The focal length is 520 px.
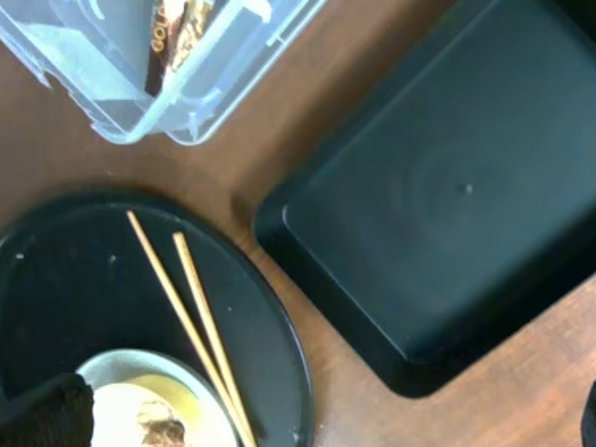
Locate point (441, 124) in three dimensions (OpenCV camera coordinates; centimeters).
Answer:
(10.4, -7.2, 36.4)

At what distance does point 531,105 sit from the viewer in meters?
0.342

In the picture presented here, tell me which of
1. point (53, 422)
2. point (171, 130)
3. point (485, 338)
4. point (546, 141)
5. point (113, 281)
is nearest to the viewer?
point (53, 422)

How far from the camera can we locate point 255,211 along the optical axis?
1.281ft

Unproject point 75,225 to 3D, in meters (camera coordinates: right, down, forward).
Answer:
(-0.202, 0.002, 0.484)

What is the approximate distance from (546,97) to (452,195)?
0.092m

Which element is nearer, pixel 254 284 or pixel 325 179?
pixel 325 179

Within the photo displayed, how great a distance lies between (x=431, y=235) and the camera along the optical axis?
1.250 feet

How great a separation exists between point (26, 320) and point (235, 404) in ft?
0.758

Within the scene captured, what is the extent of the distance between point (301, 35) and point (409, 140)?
0.115 metres

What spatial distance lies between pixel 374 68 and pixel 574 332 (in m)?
0.241

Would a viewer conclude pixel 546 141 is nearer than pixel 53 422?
No

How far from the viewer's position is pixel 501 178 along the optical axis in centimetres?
35.7

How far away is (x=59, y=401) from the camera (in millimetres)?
88

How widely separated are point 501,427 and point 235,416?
0.725 feet

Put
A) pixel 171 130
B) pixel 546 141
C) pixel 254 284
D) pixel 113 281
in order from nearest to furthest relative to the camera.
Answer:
1. pixel 546 141
2. pixel 171 130
3. pixel 254 284
4. pixel 113 281

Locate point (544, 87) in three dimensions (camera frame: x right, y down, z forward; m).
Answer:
(0.169, -0.093, 0.337)

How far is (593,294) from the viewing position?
351 mm

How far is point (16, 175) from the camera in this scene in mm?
506

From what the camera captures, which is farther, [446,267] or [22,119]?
[22,119]

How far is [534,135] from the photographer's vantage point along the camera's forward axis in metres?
0.344

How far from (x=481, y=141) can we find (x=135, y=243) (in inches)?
11.96

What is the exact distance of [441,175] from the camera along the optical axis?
1.217ft
